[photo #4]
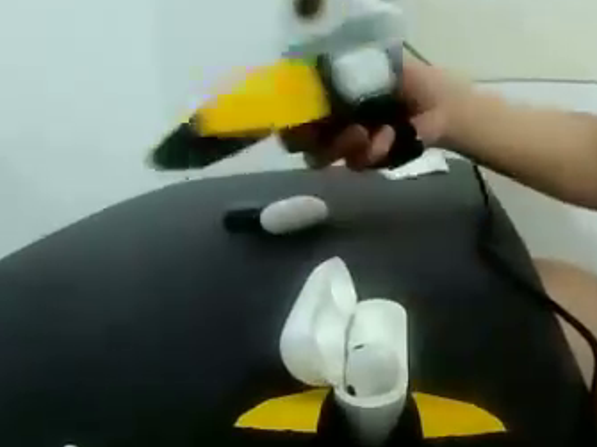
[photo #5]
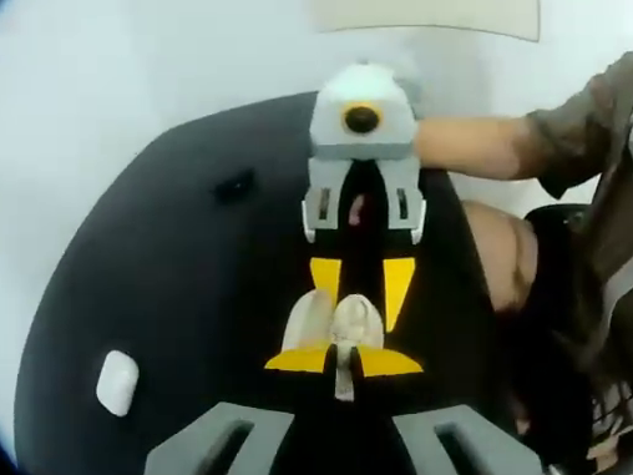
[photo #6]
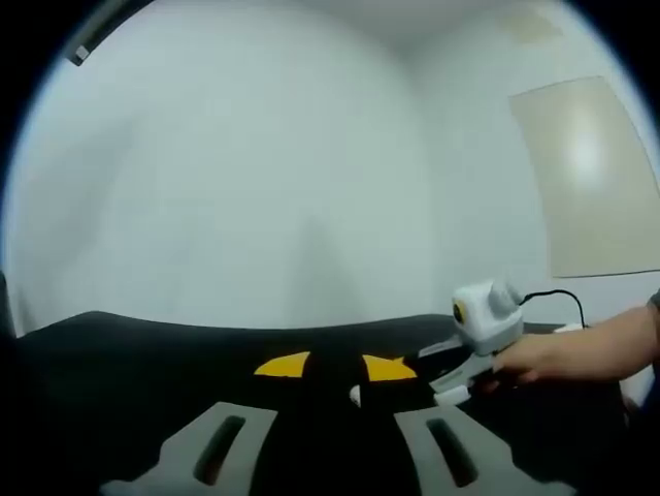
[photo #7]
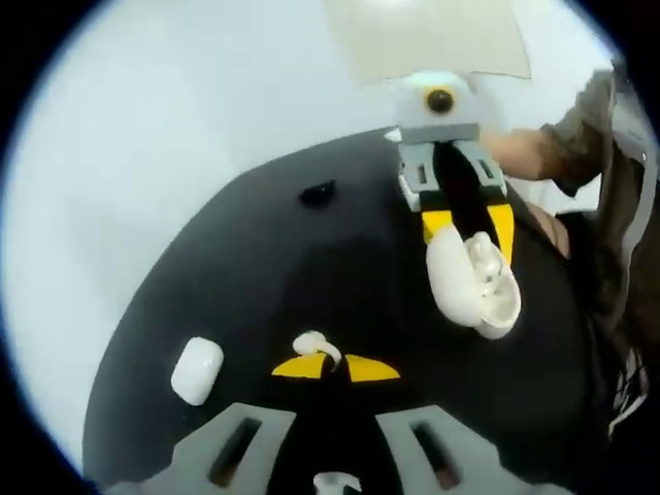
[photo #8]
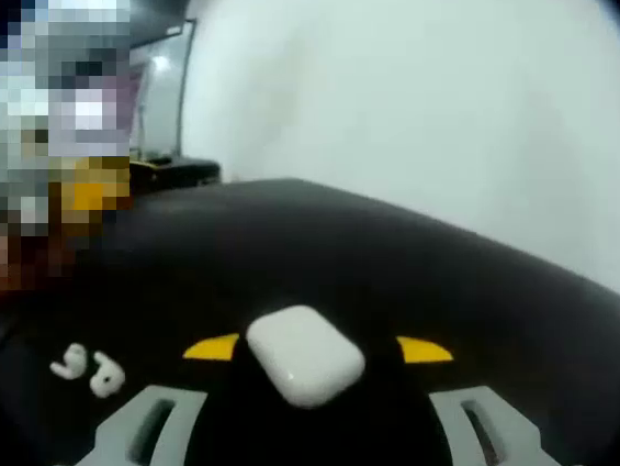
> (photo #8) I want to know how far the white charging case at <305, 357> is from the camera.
90 millimetres
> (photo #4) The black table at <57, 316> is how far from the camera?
242 millimetres
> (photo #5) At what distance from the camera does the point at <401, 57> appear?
497 millimetres
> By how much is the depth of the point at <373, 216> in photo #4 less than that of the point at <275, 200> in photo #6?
208 millimetres
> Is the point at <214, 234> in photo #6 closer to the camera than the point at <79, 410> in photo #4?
nope
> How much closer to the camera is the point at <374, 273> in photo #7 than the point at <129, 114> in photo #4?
615 millimetres
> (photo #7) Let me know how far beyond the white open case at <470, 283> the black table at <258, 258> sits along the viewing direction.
152 millimetres
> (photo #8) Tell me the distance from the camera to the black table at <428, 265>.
220 millimetres
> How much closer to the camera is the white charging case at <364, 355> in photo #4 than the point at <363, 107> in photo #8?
364 millimetres
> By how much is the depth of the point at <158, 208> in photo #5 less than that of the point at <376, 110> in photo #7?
199 millimetres
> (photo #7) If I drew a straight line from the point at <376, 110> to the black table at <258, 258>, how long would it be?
561 millimetres
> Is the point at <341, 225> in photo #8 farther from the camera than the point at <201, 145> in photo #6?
nope
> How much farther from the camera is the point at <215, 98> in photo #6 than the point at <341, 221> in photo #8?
119 millimetres
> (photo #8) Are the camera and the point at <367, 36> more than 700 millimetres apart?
nope
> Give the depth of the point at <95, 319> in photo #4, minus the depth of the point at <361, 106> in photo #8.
-248 millimetres
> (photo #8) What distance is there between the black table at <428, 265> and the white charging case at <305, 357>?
182 millimetres
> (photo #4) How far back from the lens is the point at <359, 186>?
494 millimetres
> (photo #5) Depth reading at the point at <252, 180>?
328 millimetres
